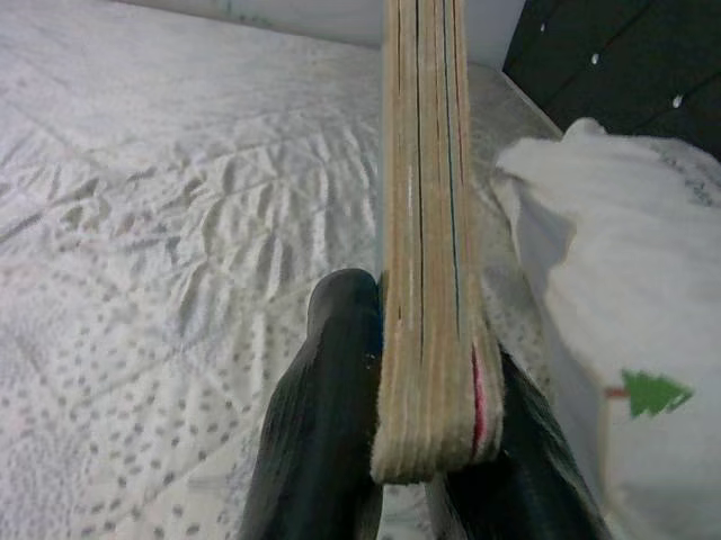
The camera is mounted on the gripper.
> What's the distance to the spot at pixel (168, 402) from the camera position? Measure in cm. Leave out the unit.
38.3
> is the spot at pixel (283, 380) behind the spot at pixel (612, 258) depth-wise
Yes or no?
No.
> Where along the depth axis is the spot at pixel (117, 395), counting from the camera? Measure in cm. Leave out the unit.
37.9
> hey which is further back, the spot at pixel (601, 474) or the spot at pixel (109, 259)
spot at pixel (109, 259)
> Depth to the spot at pixel (629, 371), please. Measure in cm. Leave out the unit.
38.6
